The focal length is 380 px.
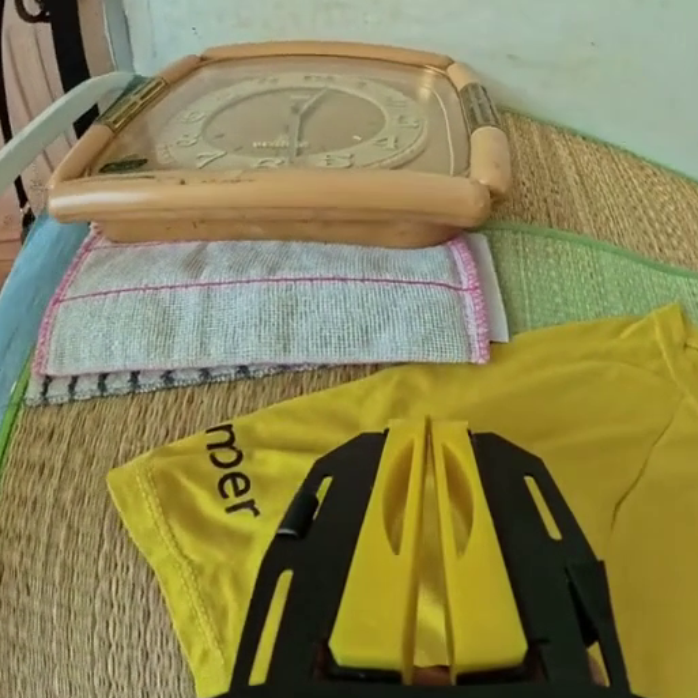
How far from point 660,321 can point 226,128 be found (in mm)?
518

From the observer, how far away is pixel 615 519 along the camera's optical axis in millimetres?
212

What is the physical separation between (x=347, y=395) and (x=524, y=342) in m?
0.154

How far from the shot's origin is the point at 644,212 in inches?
17.26

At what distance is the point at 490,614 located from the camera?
55mm

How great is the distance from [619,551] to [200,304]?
0.366 metres

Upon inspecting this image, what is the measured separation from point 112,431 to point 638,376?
0.444m

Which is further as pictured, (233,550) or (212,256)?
(212,256)

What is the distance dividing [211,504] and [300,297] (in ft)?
0.517

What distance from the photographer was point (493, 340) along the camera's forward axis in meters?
0.294

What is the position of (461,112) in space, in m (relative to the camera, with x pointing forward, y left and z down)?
(0.411, -0.118, -0.292)

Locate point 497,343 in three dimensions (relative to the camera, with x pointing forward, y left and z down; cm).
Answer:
(29.5, -11.9, -0.7)

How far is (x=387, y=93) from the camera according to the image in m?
0.471

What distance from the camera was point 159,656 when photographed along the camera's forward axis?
0.589 ft

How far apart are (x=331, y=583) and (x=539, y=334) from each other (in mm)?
296

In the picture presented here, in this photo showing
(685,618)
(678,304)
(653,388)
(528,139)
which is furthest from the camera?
(528,139)

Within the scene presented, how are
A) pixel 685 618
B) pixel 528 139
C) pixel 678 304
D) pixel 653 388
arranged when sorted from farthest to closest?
pixel 528 139, pixel 678 304, pixel 653 388, pixel 685 618

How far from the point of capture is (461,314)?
0.287m

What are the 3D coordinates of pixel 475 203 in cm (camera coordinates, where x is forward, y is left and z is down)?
(27.4, -9.0, -11.4)

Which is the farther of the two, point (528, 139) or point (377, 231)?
point (528, 139)

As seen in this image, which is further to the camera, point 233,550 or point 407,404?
point 407,404

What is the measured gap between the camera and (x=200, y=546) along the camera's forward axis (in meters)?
0.212

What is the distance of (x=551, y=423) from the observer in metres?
0.255
